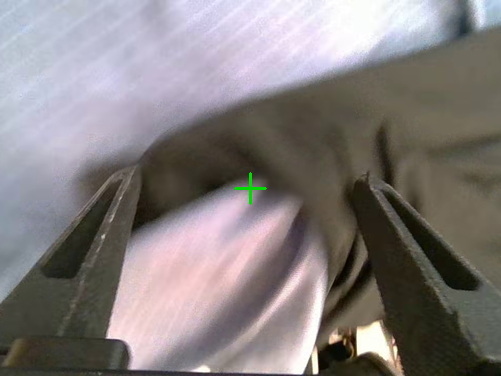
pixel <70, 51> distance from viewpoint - 12.1 cm
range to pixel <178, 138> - 14.4 cm
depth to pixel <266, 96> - 16.0 cm
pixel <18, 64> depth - 11.5 cm
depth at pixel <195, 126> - 14.6 cm
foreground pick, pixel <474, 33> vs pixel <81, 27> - Pixel <81, 27>
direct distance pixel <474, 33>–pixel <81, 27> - 20.7 cm
